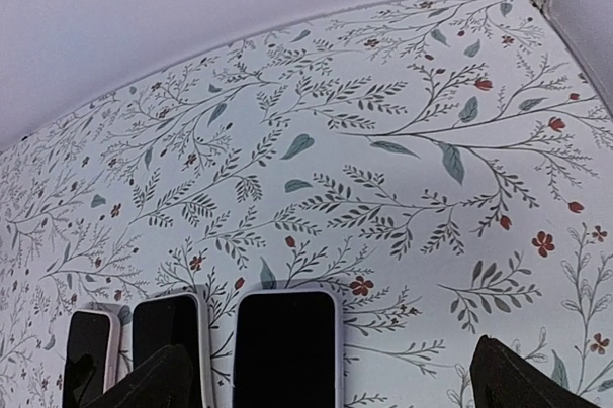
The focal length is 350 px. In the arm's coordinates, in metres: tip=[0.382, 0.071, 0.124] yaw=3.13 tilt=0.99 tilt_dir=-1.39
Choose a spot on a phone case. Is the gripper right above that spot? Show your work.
Phone case: at (266, 291)
Going straight down, the gripper lands at: (383, 366)
Error right in the picture ~ -0.075 m
Error up in the picture ~ 0.053 m
Picture right, in the arm's axes = (cos(yaw), sin(yaw)) = (cos(3.13), sin(3.13)) = (-1.000, 0.012)
Picture up, in the arm's axes = (-sin(yaw), cos(yaw)) = (-0.012, -1.000)
Move = error right * picture right + error up * picture up = -0.075 * (-1.000, 0.012) + 0.053 * (-0.012, -1.000) = (0.074, -0.054) m
Target = tip + move = (0.382, 0.071) + (0.074, -0.054) = (0.456, 0.017) m
Length of the move = sqrt(0.074**2 + (-0.054)**2) = 0.092 m
Lined up (within 0.02 m)? 0.092 >= 0.02, so no
